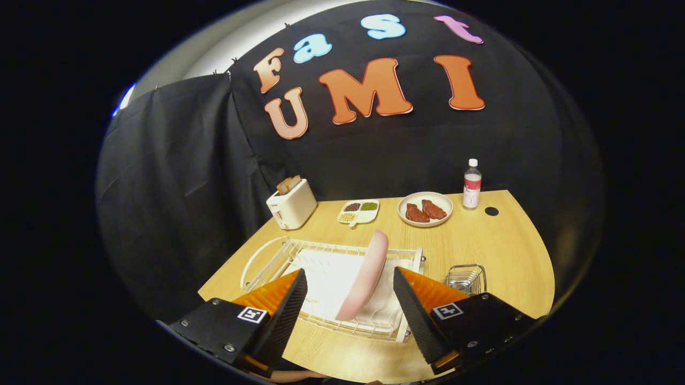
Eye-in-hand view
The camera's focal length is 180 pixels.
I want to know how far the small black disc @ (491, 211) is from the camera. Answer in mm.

442 millimetres

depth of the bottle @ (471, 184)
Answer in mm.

453 millimetres

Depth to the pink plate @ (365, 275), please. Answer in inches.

7.7 inches

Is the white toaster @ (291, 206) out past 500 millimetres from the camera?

yes

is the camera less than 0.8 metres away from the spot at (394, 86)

yes

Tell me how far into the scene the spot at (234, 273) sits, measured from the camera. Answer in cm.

51.2 centimetres

